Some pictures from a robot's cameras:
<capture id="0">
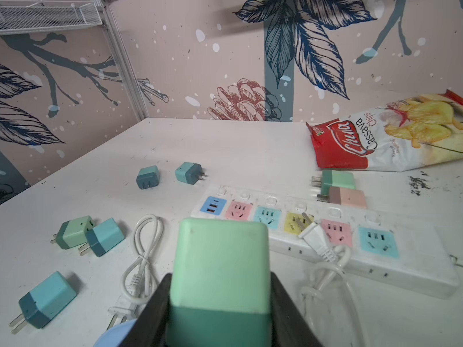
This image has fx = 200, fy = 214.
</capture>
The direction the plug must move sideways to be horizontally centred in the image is right.
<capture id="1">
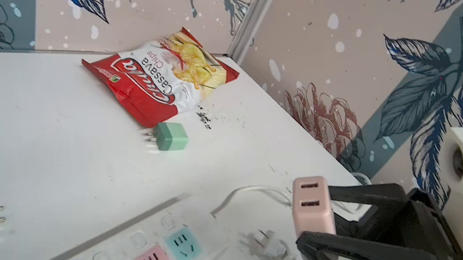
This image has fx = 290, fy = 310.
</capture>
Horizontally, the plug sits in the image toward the right.
